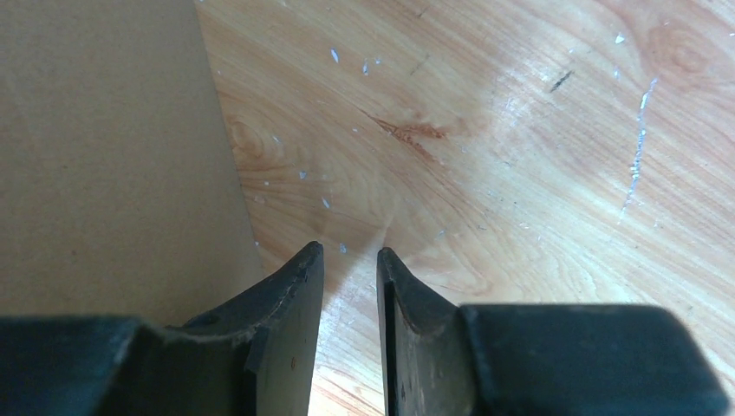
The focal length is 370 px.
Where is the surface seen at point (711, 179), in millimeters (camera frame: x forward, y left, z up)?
(113, -107, 8)

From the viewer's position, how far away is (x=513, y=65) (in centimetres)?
11.1

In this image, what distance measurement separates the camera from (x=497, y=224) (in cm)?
13.4

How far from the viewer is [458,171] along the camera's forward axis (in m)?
0.129

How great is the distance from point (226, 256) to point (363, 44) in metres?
0.087

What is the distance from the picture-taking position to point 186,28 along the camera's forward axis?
0.399 ft

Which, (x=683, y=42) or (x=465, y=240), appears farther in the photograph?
(x=465, y=240)

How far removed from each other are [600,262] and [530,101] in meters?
0.065

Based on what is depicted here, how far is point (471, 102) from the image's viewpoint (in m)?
0.118

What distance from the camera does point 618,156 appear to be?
0.379 ft

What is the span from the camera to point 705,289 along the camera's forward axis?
129 mm

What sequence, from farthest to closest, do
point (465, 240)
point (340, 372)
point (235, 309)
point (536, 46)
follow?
point (340, 372) > point (465, 240) > point (536, 46) > point (235, 309)

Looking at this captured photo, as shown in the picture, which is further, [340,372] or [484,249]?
[340,372]

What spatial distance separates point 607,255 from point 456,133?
0.229 ft

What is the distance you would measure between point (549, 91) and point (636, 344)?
0.097m

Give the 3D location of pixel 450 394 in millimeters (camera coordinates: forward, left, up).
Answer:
(35, -8, -18)

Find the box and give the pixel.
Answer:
(104, 147)

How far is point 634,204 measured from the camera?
0.397 feet
